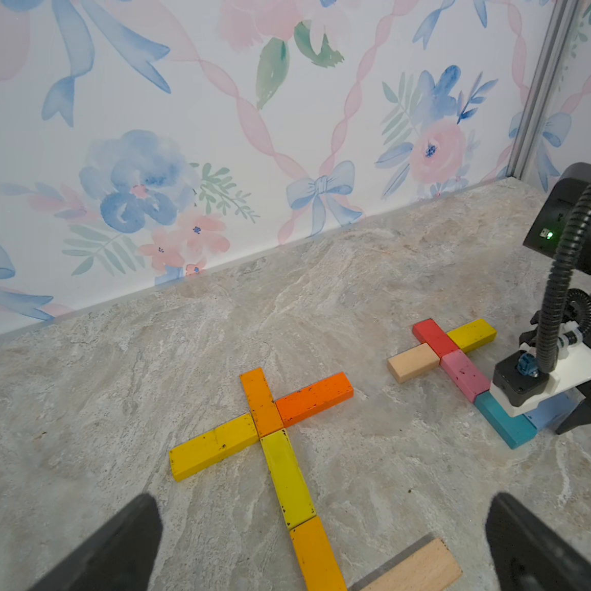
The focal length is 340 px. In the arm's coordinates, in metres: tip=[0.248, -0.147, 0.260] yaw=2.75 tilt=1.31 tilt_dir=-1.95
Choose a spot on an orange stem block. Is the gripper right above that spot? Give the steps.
Orange stem block: at (319, 562)
Going straight down, the gripper lands: below the picture
Offset right in the picture ≈ -0.017 m
Offset up in the picture ≈ 0.045 m
Picture right, in the arm's axes = (cos(yaw), sin(yaw)) = (cos(2.75), sin(2.75)) = (-0.924, 0.382)
Picture up, in the arm's axes = (-sin(yaw), cos(yaw)) = (-0.382, -0.924)
Move = offset right × picture right + offset up × picture up = -0.017 × (-0.924, 0.382) + 0.045 × (-0.382, -0.924) = (-0.001, -0.048) m
Target = tip + move = (0.248, -0.147) + (-0.001, -0.048) = (0.247, -0.195) m
Distance to move = √((-0.001)² + (-0.048)²) = 0.048 m
Lined up (within 0.02 m)? 0.048 ≥ 0.02, so no
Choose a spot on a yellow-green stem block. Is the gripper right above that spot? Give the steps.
Yellow-green stem block: at (288, 477)
Going straight down, the gripper lands: below the picture
Offset right in the picture ≈ -0.049 m
Offset up in the picture ≈ 0.111 m
Picture right, in the arm's axes = (cos(yaw), sin(yaw)) = (cos(2.75), sin(2.75)) = (-0.924, 0.382)
Picture up, in the arm's axes = (-sin(yaw), cos(yaw)) = (-0.382, -0.924)
Move = offset right × picture right + offset up × picture up = -0.049 × (-0.924, 0.382) + 0.111 × (-0.382, -0.924) = (0.003, -0.121) m
Target = tip + move = (0.248, -0.147) + (0.003, -0.121) = (0.251, -0.268) m
Distance to move = √(0.003² + (-0.121)²) = 0.121 m
Lined up (within 0.02 m)? 0.121 ≥ 0.02, so no
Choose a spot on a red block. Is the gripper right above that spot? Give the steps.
Red block: at (430, 334)
Going straight down, the gripper lands: below the picture
Offset right in the picture ≈ 0.128 m
Offset up in the picture ≈ 0.283 m
Picture right, in the arm's axes = (cos(yaw), sin(yaw)) = (cos(2.75), sin(2.75)) = (-0.924, 0.382)
Picture up, in the arm's axes = (-sin(yaw), cos(yaw)) = (-0.382, -0.924)
Move = offset right × picture right + offset up × picture up = 0.128 × (-0.924, 0.382) + 0.283 × (-0.382, -0.924) = (-0.226, -0.213) m
Target = tip + move = (0.248, -0.147) + (-0.226, -0.213) = (0.022, -0.360) m
Distance to move = √((-0.226)² + (-0.213)²) = 0.311 m
Lined up (within 0.02 m)? 0.311 ≥ 0.02, so no
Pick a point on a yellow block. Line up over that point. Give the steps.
Yellow block: at (473, 334)
Going straight down, the gripper lands: below the picture
Offset right in the picture ≈ 0.184 m
Offset up in the picture ≈ 0.280 m
Picture right, in the arm's axes = (cos(yaw), sin(yaw)) = (cos(2.75), sin(2.75)) = (-0.924, 0.382)
Picture up, in the arm's axes = (-sin(yaw), cos(yaw)) = (-0.382, -0.924)
Move = offset right × picture right + offset up × picture up = 0.184 × (-0.924, 0.382) + 0.280 × (-0.382, -0.924) = (-0.277, -0.188) m
Target = tip + move = (0.248, -0.147) + (-0.277, -0.188) = (-0.029, -0.335) m
Distance to move = √((-0.277)² + (-0.188)²) = 0.335 m
Lined up to begin with (within 0.02 m)? 0.335 ≥ 0.02, so no
